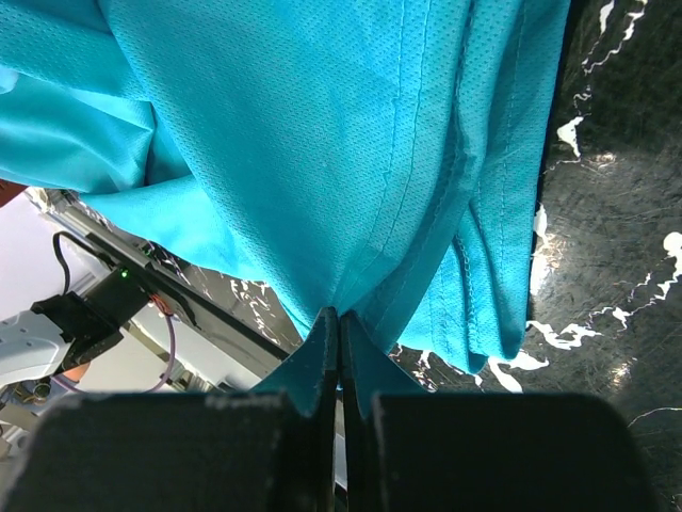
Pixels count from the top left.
Along the camera's viewing axis, the spot at pixel (483, 328) is 173 mm out.
The camera is separated from the spot at pixel (387, 155) by 137 mm.
The z-distance from the camera to the spot at pixel (128, 297) is 543 mm.
From the lens, the spot at pixel (570, 74) is about 103 mm away.
Comparing the spot at pixel (87, 239) with the spot at pixel (257, 330), the nearer to the camera is the spot at pixel (257, 330).
